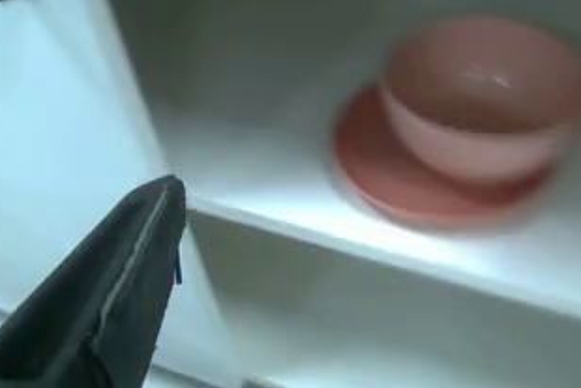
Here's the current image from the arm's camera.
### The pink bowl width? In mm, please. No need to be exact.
147 millimeters

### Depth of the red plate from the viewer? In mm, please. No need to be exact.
442 millimeters

